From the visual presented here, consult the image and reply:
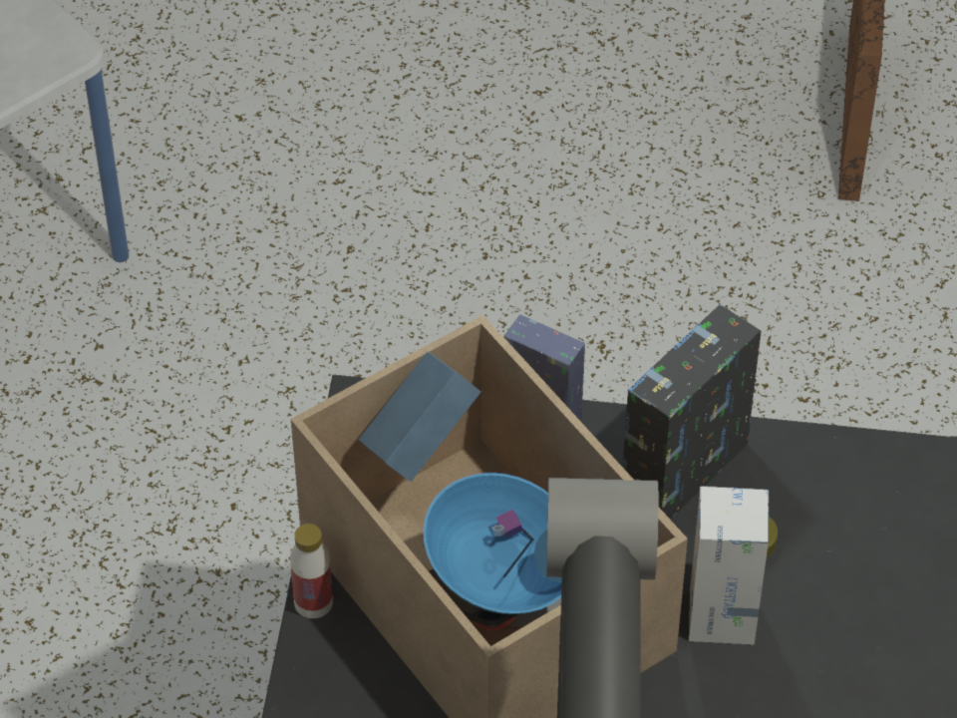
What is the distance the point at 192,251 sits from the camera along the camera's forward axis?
14.982 ft

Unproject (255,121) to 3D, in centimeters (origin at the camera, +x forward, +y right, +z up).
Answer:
(474.9, -37.6, 40.1)

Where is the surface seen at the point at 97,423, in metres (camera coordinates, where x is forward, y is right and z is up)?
(4.347, -0.588, -0.099)

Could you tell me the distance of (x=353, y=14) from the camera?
16.104ft

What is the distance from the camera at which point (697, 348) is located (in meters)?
3.181

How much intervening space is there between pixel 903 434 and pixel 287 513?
1.185 meters

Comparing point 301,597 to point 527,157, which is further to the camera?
point 527,157

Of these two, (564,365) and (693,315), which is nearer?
(564,365)

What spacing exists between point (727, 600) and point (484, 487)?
0.297 m

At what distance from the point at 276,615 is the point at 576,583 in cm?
161.7

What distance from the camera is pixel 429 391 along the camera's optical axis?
3.124 metres

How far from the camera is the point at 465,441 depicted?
3348 millimetres

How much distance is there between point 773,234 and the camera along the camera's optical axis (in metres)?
4.588

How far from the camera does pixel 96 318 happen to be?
4.479 metres

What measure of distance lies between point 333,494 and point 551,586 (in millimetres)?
261

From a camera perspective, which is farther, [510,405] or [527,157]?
[527,157]

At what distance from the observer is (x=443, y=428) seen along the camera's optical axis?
10.247 ft
